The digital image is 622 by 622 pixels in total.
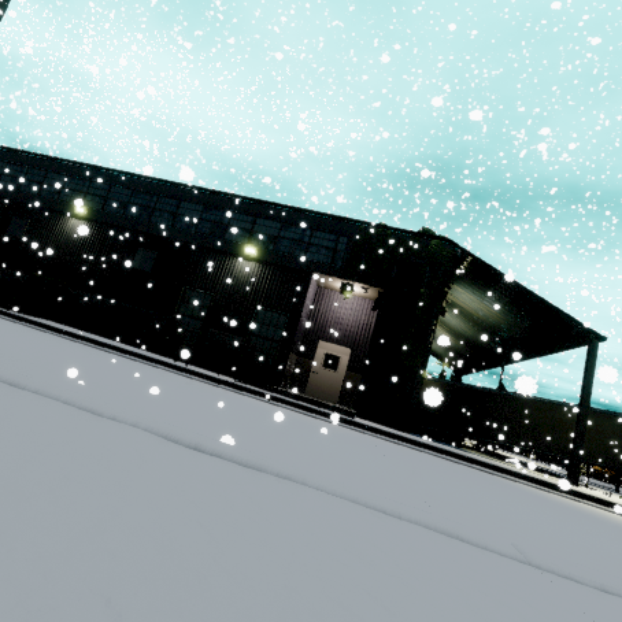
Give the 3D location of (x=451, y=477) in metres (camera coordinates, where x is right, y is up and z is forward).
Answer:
(2.73, -3.26, 9.12)

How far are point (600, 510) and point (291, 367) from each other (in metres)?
11.2

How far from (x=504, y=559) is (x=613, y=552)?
15.3 ft

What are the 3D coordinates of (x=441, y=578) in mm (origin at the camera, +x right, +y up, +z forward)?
(557, -1157, 2032)

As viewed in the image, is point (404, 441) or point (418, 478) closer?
point (418, 478)

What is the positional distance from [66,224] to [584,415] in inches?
926

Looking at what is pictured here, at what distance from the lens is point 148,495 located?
1.84 metres

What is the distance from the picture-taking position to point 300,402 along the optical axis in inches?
620

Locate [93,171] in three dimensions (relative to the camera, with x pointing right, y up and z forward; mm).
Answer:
(-10996, 7028, 20956)

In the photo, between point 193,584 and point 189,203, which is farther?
point 189,203

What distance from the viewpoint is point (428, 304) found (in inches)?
695

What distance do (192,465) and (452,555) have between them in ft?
4.82

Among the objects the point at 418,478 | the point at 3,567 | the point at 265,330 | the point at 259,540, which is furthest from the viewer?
the point at 265,330

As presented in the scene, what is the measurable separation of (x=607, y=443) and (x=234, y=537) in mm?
27569

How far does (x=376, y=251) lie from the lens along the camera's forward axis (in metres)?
18.6

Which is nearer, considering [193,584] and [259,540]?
[193,584]

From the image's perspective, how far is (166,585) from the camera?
1.22 meters

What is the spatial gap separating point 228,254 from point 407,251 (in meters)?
7.77

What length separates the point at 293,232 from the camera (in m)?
19.4

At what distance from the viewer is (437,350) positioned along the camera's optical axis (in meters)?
37.2

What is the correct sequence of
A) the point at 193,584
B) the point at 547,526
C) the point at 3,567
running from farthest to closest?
1. the point at 547,526
2. the point at 193,584
3. the point at 3,567

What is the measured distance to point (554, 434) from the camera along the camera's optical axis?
79.5 feet

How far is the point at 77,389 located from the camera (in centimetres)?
538
